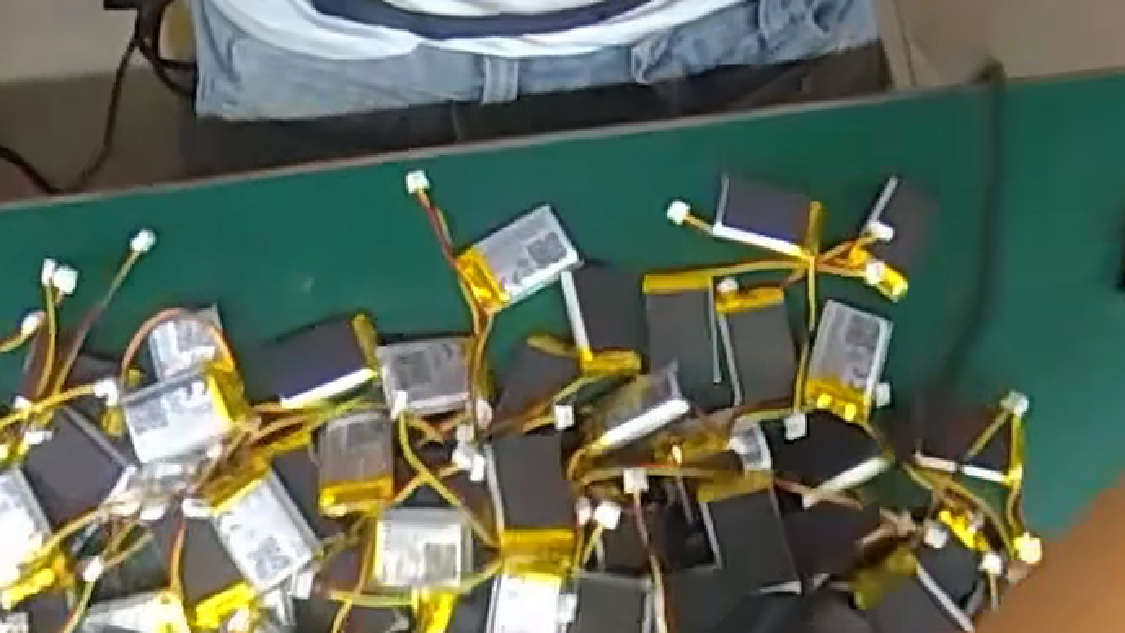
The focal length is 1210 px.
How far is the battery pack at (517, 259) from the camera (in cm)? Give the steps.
Endpoints: (467, 289), (565, 230)
Real span ≈ 3.3 cm
Span in pixels = √((565 − 467)² + (289 − 230)²) = 114 px
Depth = focal length × real span / span in pixels = 1210 × 3.3 / 114 = 35.0 cm
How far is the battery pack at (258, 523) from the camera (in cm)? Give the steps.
Endpoints: (237, 491), (293, 576)
Real span ≈ 2.7 cm
Span in pixels = √((293 − 237)² + (576 − 491)²) = 102 px
Depth = focal length × real span / span in pixels = 1210 × 2.7 / 102 = 32.0 cm
